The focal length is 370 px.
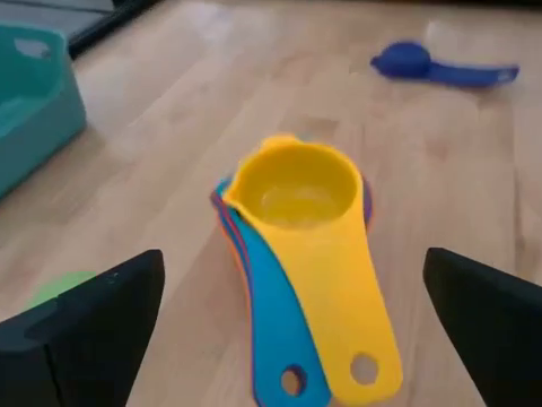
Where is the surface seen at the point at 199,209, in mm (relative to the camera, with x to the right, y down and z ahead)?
(-53, 5, 268)

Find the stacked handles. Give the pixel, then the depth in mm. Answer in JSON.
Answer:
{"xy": [321, 338], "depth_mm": 145}

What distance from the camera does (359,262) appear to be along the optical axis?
16.1 cm

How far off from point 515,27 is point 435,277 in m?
0.453

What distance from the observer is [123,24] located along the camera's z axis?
0.517 m

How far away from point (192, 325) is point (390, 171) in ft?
0.594

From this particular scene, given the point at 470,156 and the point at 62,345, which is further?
the point at 470,156

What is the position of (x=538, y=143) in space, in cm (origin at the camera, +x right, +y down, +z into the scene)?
(21.0, -4.8, 29.2)

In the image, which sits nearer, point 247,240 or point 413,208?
point 247,240

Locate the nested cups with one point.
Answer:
(295, 226)

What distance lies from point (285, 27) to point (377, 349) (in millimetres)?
433

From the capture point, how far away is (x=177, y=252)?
244mm

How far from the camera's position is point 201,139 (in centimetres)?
32.6

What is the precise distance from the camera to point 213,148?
0.316 m

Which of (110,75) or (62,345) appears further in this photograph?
(110,75)

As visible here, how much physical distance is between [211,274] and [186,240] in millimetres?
34

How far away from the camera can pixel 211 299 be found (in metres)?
0.218

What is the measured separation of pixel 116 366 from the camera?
3.12 inches

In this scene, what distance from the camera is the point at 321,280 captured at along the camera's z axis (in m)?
0.157
